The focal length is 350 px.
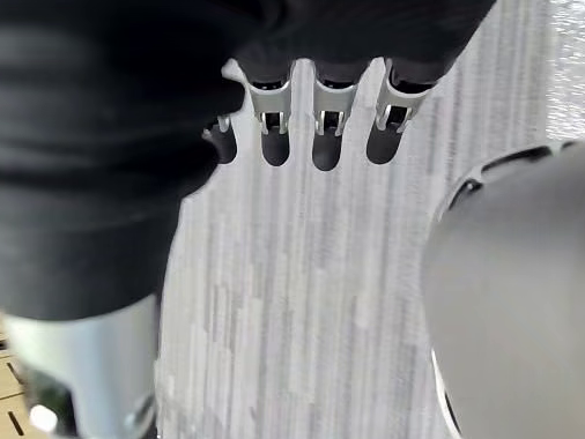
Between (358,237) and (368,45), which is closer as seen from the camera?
(368,45)

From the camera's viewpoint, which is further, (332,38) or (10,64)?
(332,38)

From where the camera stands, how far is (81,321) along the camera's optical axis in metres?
0.059

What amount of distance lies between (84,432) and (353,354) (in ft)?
2.201

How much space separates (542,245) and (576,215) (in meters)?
0.017

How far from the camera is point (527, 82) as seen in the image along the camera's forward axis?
50.0cm

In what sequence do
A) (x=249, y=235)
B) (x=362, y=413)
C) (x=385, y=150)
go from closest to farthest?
1. (x=385, y=150)
2. (x=362, y=413)
3. (x=249, y=235)

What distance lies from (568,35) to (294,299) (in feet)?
2.051

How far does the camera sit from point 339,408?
2.305ft

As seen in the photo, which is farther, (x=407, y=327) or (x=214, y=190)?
(x=214, y=190)

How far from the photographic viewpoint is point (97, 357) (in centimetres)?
6.3

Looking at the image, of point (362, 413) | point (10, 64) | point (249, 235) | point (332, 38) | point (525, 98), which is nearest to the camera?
point (10, 64)

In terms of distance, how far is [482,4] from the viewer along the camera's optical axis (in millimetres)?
76

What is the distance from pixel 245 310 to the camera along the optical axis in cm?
87.0

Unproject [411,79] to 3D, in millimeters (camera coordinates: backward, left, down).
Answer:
(-113, -37, -44)

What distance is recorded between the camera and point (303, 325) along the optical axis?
75.9 cm

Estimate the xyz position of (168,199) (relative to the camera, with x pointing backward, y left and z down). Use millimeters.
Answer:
(-59, 22, -4)

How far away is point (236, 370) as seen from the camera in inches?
35.16

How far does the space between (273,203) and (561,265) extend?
681 mm

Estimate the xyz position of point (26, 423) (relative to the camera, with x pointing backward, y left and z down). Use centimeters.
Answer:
(-134.2, 108.0, 82.9)

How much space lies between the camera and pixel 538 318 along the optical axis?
0.150 metres

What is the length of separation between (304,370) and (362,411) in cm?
14.2

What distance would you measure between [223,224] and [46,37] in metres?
0.889
